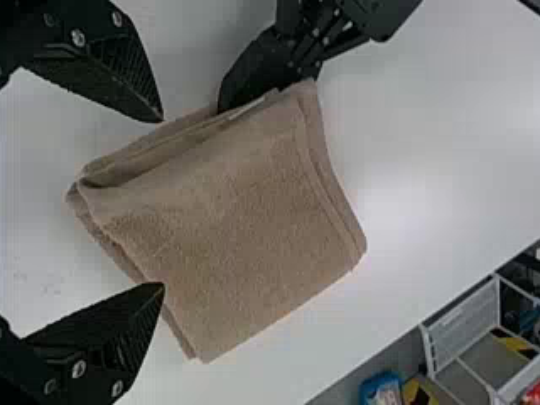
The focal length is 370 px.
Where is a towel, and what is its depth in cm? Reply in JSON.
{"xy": [213, 210], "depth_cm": 29.1}
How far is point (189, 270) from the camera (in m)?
0.29
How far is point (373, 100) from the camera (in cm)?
36.1
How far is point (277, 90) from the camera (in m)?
0.27
